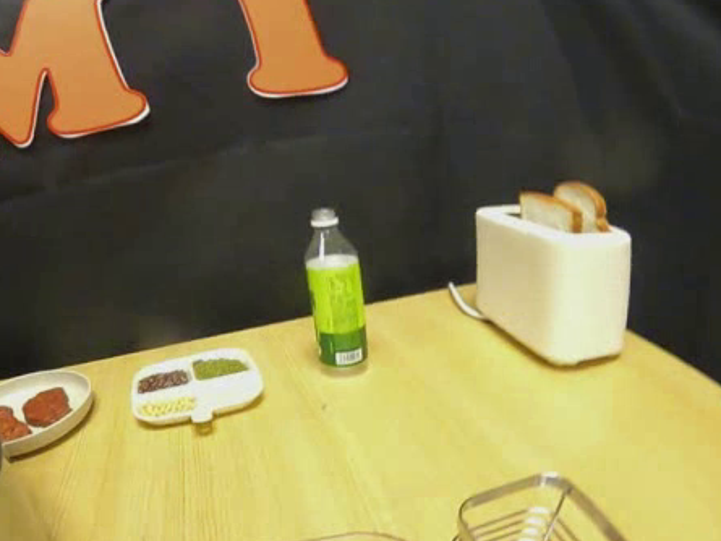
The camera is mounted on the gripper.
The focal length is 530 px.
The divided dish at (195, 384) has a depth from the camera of 58.8 cm.
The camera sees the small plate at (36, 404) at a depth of 54.1 cm.
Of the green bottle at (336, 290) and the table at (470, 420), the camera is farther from the green bottle.
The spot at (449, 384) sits 57.2 cm from the camera.
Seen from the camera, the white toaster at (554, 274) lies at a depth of 55.3 cm.
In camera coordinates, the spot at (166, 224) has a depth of 75.1 cm.
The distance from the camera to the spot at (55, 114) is 65.7 cm.
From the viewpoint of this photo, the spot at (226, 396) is 55.8 cm away.
